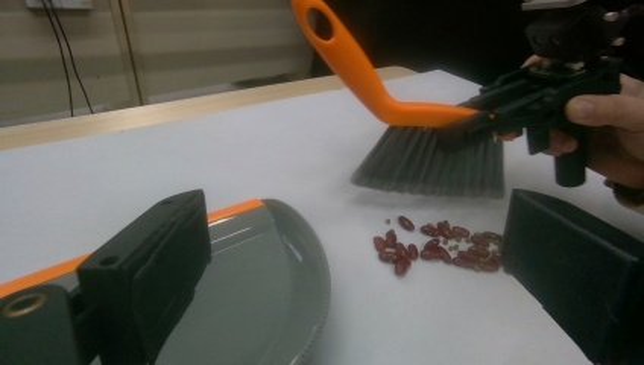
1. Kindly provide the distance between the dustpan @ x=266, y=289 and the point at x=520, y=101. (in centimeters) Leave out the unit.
22.9
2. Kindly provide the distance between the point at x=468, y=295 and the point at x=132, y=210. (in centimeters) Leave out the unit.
25.4
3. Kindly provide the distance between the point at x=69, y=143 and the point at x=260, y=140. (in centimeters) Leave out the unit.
18.1
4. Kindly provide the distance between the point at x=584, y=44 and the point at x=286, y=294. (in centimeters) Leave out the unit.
26.6
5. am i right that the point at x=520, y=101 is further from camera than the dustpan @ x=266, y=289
Yes.
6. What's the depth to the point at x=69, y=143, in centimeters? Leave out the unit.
31.1
